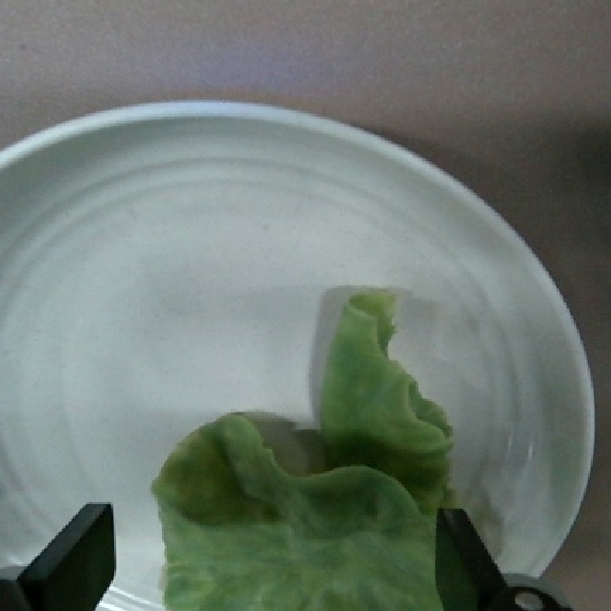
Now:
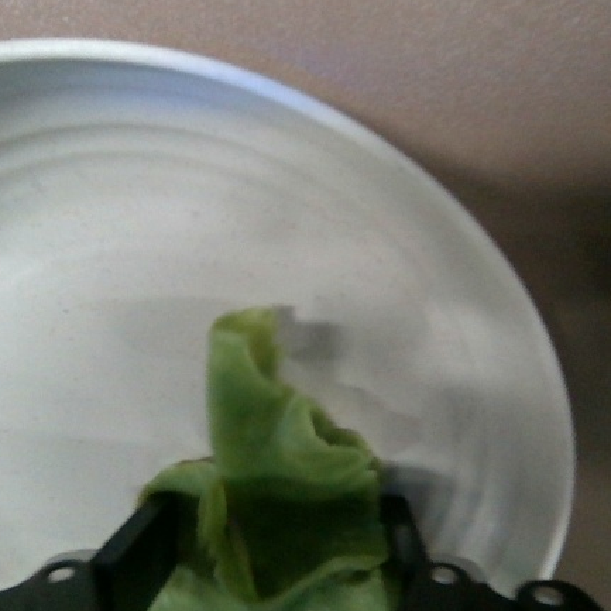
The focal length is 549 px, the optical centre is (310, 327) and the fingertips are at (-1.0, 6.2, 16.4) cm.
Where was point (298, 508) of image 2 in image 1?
[379, 461]
